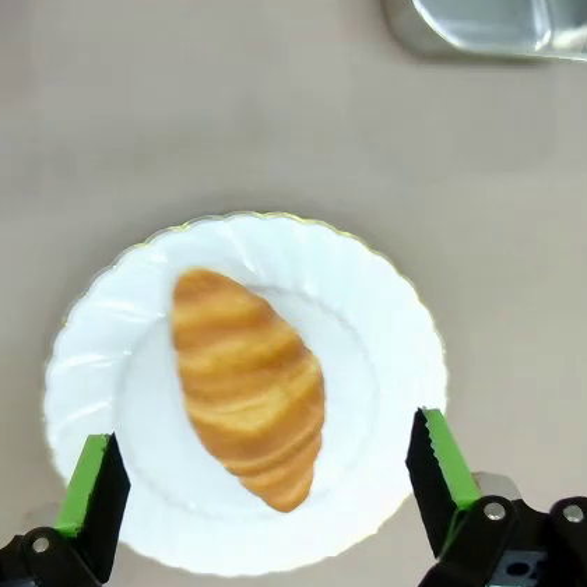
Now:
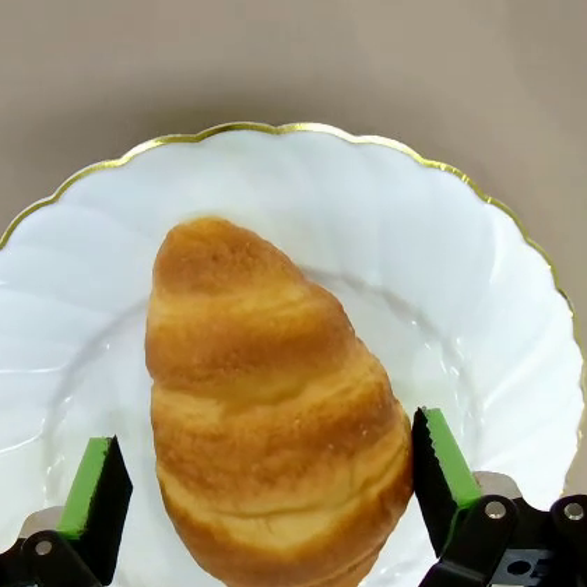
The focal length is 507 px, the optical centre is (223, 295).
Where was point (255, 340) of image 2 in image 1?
[224, 325]
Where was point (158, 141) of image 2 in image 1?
[164, 231]
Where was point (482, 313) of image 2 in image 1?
[357, 297]
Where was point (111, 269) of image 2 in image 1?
[147, 300]
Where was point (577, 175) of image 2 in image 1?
[416, 204]
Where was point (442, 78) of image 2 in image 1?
[316, 167]
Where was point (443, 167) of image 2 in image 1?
[317, 221]
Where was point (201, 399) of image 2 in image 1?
[203, 357]
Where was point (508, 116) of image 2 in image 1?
[361, 180]
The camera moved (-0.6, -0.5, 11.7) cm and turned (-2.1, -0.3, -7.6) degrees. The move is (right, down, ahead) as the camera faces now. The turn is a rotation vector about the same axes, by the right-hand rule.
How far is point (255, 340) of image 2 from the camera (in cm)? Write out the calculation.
Match in image 1: (224, 325)
Lens distortion: small
Without the rotation = (224, 325) rotated by (2.1, 0.3, 7.6) degrees = (224, 306)
Shift in y = 306 - 340 = -34 px
Pixels from centre = 306 - 295 = 11 px
Depth = (focal length × move down - pixels from centre × move ahead) / shift = (507 × (-0.5) - 11 × 11.7) / (-34) = (-253.5 - 128.7) / (-34) = -382.2 / (-34) = 11.2 cm
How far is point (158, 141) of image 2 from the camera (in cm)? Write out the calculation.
Match in image 1: (164, 231)
Lens distortion: small
Without the rotation = (164, 231) rotated by (2.1, 0.3, 7.6) degrees = (177, 205)
Shift in y = 205 - 141 = 64 px
Pixels from centre = 205 - 295 = -90 px
Depth = (focal length × move down - pixels from centre × move ahead) / shift = (507 × (-0.5) - (-90) × 11.7) / 64 = (-253.5 - (-1053)) / 64 = 799.5 / 64 = 12.5 cm
